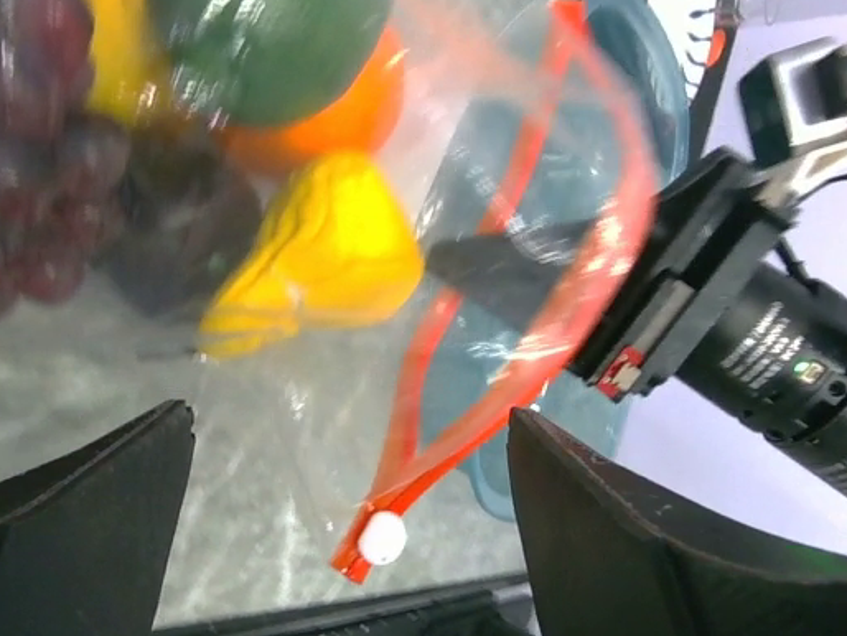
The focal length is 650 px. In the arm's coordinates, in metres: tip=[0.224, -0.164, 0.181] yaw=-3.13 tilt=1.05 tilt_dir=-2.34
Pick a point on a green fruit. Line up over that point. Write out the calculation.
Green fruit: at (269, 28)
Where the gripper would land: (36, 325)
Error right in the picture ~ 0.021 m
Error up in the picture ~ 0.095 m
Picture right, in the arm's axes = (cos(yaw), sin(yaw)) = (cos(-3.13), sin(-3.13)) = (-1.000, -0.012)
Picture up, in the arm's axes = (-sin(yaw), cos(yaw)) = (0.012, -1.000)
Move = error right * picture right + error up * picture up = 0.021 * (-1.000, -0.012) + 0.095 * (0.012, -1.000) = (-0.020, -0.095) m
Goal = tip + move = (0.224, -0.164) + (-0.020, -0.095) = (0.204, -0.259) m
Distance to move = sqrt((-0.020)**2 + (-0.095)**2) = 0.097 m
Already lined up (within 0.02 m)? 0.097 >= 0.02, so no
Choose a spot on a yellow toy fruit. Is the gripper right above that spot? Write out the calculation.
Yellow toy fruit: at (335, 262)
Where the gripper would land: (36, 325)
Error right in the picture ~ 0.052 m
Error up in the picture ~ 0.028 m
Picture right, in the arm's axes = (cos(yaw), sin(yaw)) = (cos(-3.13), sin(-3.13)) = (-1.000, -0.012)
Picture up, in the arm's axes = (-sin(yaw), cos(yaw)) = (0.012, -1.000)
Move = error right * picture right + error up * picture up = 0.052 * (-1.000, -0.012) + 0.028 * (0.012, -1.000) = (-0.052, -0.029) m
Goal = tip + move = (0.224, -0.164) + (-0.052, -0.029) = (0.172, -0.193) m
Distance to move = sqrt((-0.052)**2 + (-0.029)**2) = 0.060 m
Lined up (within 0.02 m)? 0.060 >= 0.02, so no
